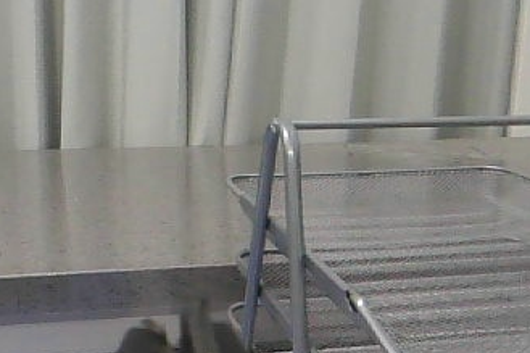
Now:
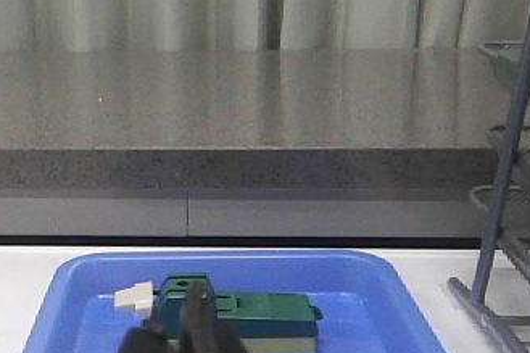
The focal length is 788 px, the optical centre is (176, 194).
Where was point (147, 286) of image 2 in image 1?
out of view
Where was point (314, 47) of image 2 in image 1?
[94, 145]
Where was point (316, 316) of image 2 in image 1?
out of view
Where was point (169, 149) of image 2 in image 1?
out of view
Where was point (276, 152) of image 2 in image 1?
[50, 277]
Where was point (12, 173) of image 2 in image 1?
out of view
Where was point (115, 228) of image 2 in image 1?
out of view
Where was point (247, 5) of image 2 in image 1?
[26, 106]
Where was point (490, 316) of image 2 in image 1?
out of view
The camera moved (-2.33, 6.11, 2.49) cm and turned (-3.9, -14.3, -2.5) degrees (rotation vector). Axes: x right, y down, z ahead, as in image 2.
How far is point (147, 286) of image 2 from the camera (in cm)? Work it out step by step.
In image 1: out of view, so can't triangulate
Estimated depth ~ 54.9 cm
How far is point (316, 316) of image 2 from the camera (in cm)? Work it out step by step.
In image 1: out of view, so can't triangulate
Estimated depth ~ 55.1 cm
